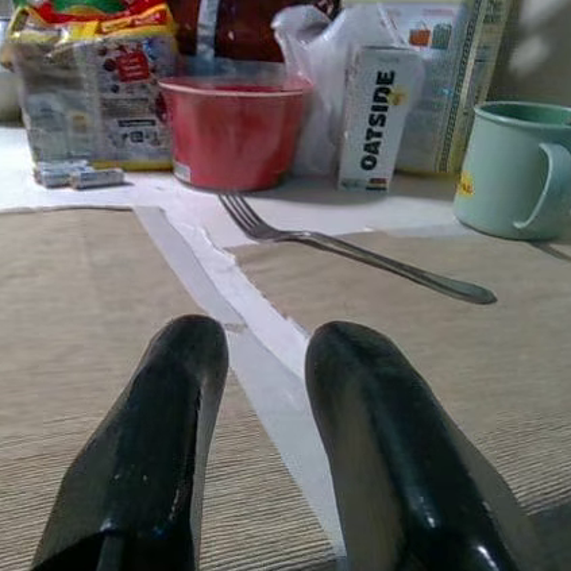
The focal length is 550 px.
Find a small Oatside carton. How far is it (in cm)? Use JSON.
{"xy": [385, 73], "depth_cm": 43.1}
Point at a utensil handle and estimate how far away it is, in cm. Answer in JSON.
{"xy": [460, 289], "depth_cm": 31.4}
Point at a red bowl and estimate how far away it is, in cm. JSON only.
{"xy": [235, 126], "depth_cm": 44.3}
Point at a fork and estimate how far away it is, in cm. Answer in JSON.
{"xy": [257, 228], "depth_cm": 39.5}
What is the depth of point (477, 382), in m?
0.236
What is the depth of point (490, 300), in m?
0.304
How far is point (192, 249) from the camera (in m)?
0.359
